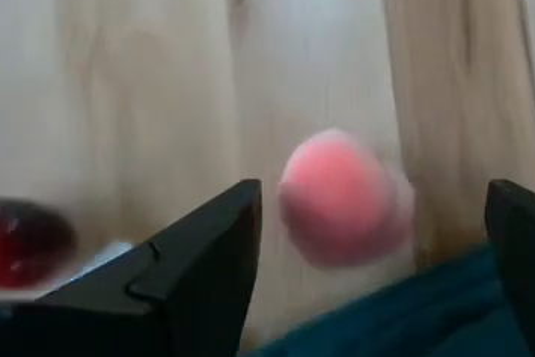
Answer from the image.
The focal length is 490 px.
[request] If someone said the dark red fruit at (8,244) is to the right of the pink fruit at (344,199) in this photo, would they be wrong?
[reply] yes
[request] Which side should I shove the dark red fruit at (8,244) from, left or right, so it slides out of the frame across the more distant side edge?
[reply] left
